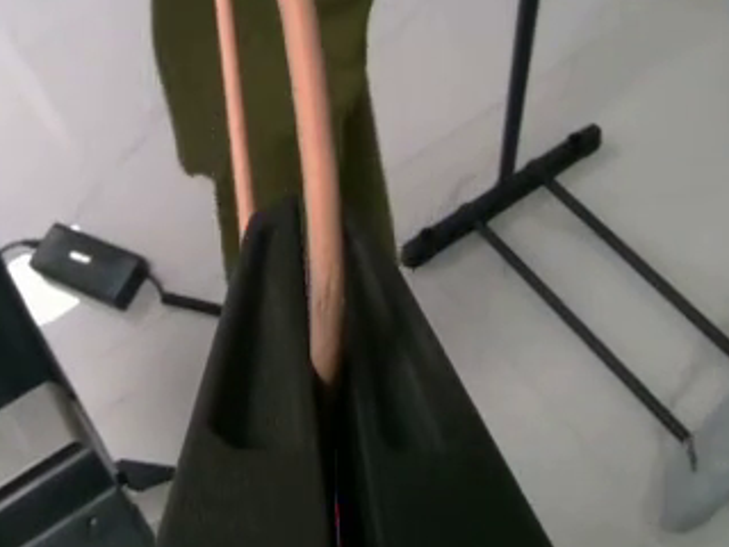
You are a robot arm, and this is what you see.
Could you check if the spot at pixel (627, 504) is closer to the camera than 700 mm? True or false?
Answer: false
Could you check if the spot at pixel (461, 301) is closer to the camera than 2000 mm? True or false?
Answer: true
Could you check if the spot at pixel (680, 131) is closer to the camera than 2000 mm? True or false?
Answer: true
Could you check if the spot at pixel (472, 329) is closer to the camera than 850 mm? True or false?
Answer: false
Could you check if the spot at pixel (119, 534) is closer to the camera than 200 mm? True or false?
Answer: false
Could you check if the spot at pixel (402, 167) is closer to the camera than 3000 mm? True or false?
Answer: true
